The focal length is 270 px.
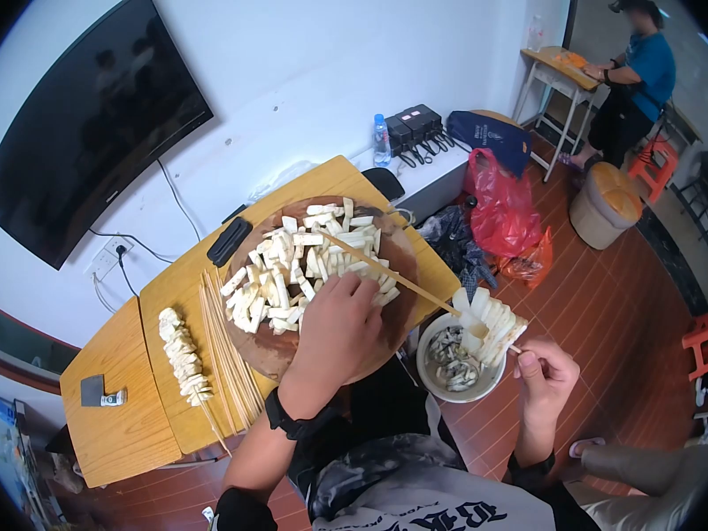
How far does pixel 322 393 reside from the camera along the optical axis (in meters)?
0.27

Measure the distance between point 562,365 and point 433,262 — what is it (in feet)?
0.88

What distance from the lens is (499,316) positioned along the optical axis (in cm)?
20.6

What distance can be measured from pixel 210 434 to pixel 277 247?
1.152 feet

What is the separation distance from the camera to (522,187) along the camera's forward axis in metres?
1.10

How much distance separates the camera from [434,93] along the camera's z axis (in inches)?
41.99

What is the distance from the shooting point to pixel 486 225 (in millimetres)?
1003

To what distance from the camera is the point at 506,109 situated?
122.1cm

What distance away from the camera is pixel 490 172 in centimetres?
91.6

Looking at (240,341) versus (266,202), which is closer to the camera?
(240,341)

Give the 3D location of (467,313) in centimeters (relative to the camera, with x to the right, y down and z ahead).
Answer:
(8.9, 3.8, 19.8)

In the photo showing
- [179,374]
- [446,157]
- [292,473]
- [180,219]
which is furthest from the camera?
[446,157]

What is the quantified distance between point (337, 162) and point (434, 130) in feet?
2.15

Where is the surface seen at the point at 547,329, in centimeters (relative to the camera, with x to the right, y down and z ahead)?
(93.4, 31.1, 105.1)

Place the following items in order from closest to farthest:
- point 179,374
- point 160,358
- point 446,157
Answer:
point 179,374 < point 160,358 < point 446,157

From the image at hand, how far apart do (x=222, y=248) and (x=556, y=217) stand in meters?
1.70

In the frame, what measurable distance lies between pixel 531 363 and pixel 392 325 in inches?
7.58

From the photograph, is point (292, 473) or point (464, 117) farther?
point (464, 117)

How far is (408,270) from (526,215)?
103.7 cm

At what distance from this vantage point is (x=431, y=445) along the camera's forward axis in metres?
0.45

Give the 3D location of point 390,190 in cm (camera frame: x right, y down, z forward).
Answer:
(13.1, -26.7, 94.7)

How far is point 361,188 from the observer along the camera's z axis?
1.713 ft

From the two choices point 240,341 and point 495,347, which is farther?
point 240,341
